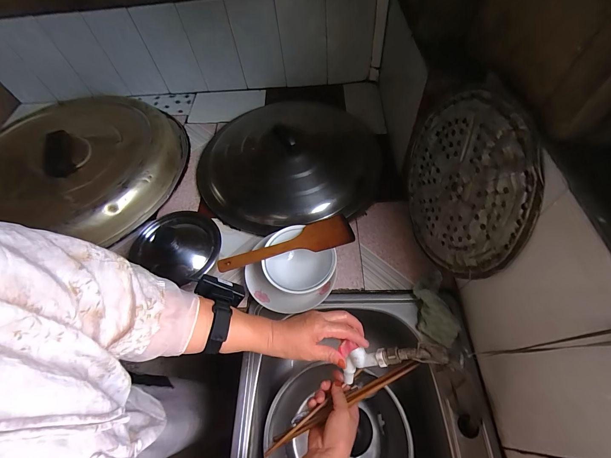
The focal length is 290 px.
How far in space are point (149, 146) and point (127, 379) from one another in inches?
26.48

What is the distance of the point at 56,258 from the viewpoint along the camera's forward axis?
0.259 meters

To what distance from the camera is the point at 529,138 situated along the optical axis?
0.369m

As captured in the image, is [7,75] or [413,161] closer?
[413,161]

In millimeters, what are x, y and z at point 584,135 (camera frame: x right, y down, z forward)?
(326, -109, 333)

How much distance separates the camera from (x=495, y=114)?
415 millimetres

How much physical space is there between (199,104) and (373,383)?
3.437 ft

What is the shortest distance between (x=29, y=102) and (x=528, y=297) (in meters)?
1.688

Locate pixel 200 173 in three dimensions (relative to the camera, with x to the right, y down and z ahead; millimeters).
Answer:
(-293, -155, 796)

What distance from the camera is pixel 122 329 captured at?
31.5 centimetres

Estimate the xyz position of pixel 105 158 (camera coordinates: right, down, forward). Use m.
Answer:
(-0.535, -0.190, 0.767)

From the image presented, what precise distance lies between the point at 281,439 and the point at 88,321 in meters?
0.339

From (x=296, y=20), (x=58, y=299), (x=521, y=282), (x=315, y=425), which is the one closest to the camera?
(x=58, y=299)

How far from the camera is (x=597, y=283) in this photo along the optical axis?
0.584m

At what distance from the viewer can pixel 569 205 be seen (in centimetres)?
60.8

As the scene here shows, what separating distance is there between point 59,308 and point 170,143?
2.349 ft

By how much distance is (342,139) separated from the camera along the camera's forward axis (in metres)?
0.859

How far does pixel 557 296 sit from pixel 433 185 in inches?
14.91

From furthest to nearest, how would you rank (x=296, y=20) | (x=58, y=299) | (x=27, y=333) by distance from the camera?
(x=296, y=20)
(x=58, y=299)
(x=27, y=333)

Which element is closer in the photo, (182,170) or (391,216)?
(391,216)

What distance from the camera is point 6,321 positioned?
0.202 metres

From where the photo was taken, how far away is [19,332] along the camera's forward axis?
211 millimetres

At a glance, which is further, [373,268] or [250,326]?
[373,268]
